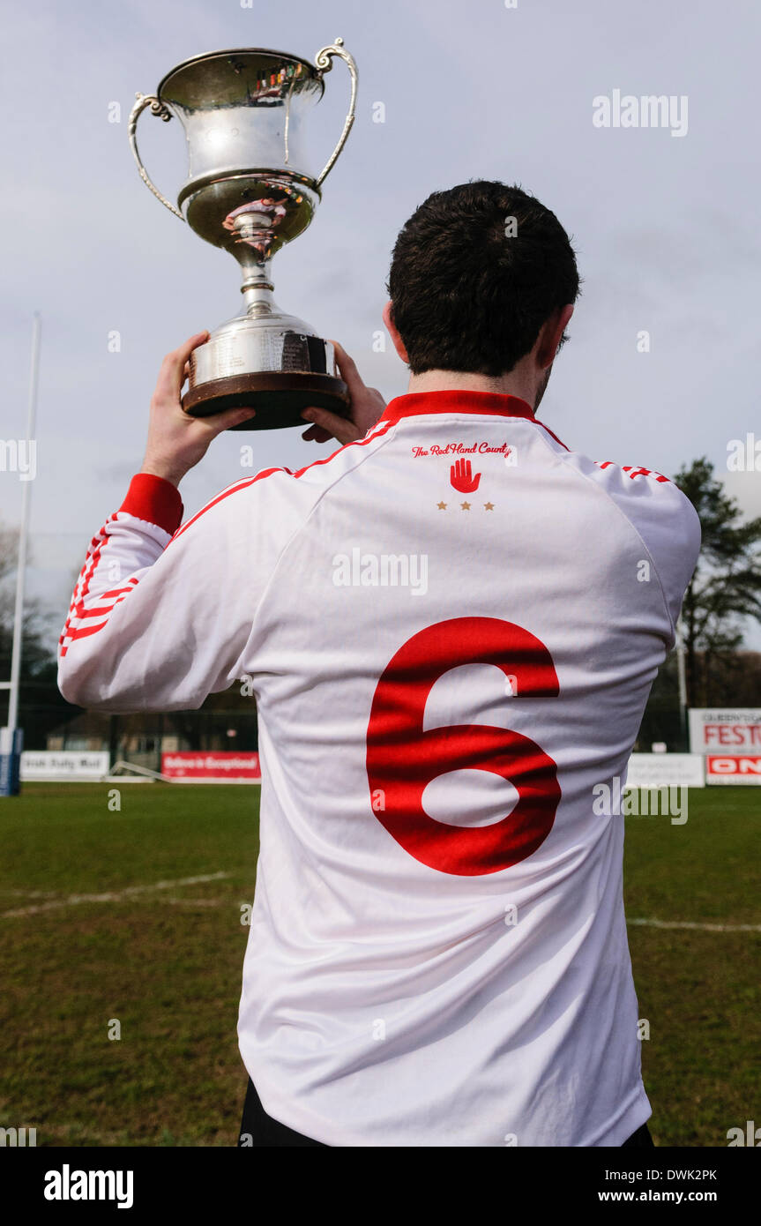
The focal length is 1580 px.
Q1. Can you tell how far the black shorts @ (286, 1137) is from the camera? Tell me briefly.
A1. In this image, the depth of the black shorts @ (286, 1137) is roughly 172.6 cm.

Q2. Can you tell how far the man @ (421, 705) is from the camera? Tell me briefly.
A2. In this image, the depth of the man @ (421, 705) is roughly 173.4 cm.

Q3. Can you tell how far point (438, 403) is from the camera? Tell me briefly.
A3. In this image, the depth of point (438, 403) is roughly 181.0 cm.

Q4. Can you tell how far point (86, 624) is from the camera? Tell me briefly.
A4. In this image, the depth of point (86, 624) is roughly 183.7 cm.

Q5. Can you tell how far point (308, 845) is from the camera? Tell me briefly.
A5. In this image, the depth of point (308, 845) is roughly 175.0 cm.

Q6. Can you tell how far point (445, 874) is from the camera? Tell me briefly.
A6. In this image, the depth of point (445, 874) is roughly 172.4 cm.

